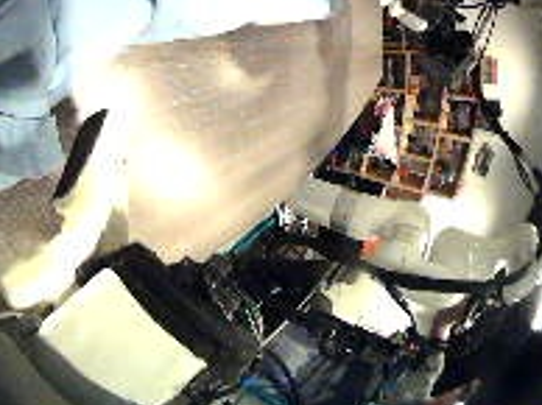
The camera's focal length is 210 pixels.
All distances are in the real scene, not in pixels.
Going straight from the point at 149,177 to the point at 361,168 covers 271 centimeters.
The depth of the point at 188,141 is 17 centimeters.
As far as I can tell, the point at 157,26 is 8 centimeters from the camera.
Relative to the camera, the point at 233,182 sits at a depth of 23 centimeters.
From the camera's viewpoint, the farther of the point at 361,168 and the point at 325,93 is the point at 361,168.
